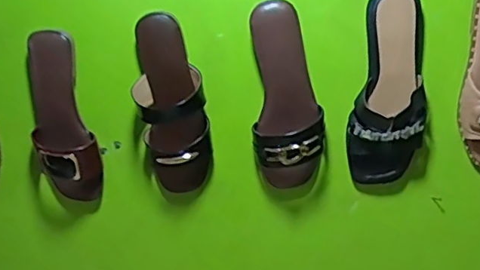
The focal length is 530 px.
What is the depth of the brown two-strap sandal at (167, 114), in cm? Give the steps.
Edge pixels: (155, 12), (183, 194)
Actual size ≈ 23.8 cm
Size in the image = √((183 - 155)² + (194 - 12)²) = 184 px
Distance from the camera = focal length · actual size / size in the image = 530 · 23.8 / 184 = 68.6 cm
